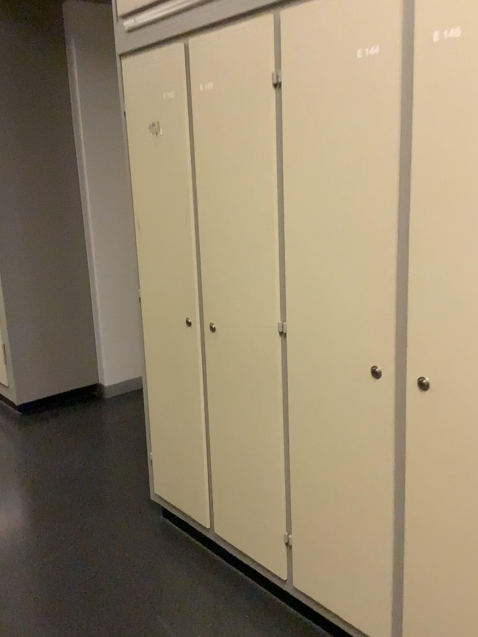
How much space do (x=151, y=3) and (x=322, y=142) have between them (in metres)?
0.88

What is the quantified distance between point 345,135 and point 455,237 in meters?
0.38

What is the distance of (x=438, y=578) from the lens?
152cm

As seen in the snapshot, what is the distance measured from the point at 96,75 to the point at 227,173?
91.1 inches

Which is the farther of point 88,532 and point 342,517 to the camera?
point 88,532

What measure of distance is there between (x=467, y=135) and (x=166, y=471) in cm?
175

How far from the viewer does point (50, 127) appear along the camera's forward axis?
3655mm

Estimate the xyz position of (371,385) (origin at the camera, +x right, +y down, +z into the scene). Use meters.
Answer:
(0.34, 0.17, 1.58)

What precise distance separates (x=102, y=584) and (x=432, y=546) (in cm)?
124

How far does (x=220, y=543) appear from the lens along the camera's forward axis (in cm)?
228

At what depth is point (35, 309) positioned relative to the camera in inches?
148

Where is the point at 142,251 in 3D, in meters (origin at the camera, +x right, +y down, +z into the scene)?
(-0.34, -0.24, 2.19)

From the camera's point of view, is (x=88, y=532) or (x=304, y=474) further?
(x=88, y=532)

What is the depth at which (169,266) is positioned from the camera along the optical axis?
85.2 inches

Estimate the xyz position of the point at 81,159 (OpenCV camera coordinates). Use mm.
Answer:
(-974, -990, 3811)

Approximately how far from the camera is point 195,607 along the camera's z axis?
207 cm

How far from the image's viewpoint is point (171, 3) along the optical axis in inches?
74.9

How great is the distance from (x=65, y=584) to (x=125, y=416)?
152cm

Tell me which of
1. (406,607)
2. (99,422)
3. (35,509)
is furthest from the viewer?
(99,422)

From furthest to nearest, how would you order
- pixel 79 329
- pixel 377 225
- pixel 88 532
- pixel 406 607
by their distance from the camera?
pixel 79 329, pixel 88 532, pixel 406 607, pixel 377 225

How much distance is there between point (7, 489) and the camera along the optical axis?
289 cm

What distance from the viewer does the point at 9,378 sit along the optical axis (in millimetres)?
3777

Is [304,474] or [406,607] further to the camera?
[304,474]
